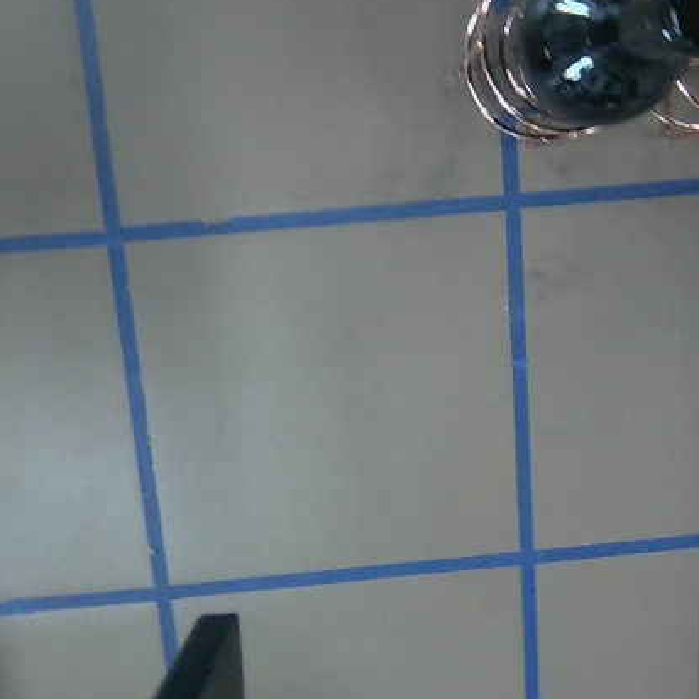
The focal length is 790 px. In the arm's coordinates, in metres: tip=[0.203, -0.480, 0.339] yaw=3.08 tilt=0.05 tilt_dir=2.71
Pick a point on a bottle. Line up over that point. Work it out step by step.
Bottle: at (605, 31)
Going straight down, the gripper lands at: (404, 362)
Gap right in the image ≈ 0.071 m
Gap up in the image ≈ 0.152 m
Image right, in the arm's axes = (cos(yaw), sin(yaw)) = (cos(3.08), sin(3.08)) = (-0.998, 0.062)
Image up, in the arm's axes = (-sin(yaw), cos(yaw)) = (-0.062, -0.998)
Move = gap right × image right + gap up × image up = 0.071 × (-0.998, 0.062) + 0.152 × (-0.062, -0.998) = (-0.080, -0.147) m
New position = tip + move = (0.203, -0.480) + (-0.080, -0.147) = (0.123, -0.627) m
Distance to move = √((-0.080)² + (-0.147)²) = 0.167 m
Lined up before moving (within 0.02 m)? 0.167 ≥ 0.02, so no
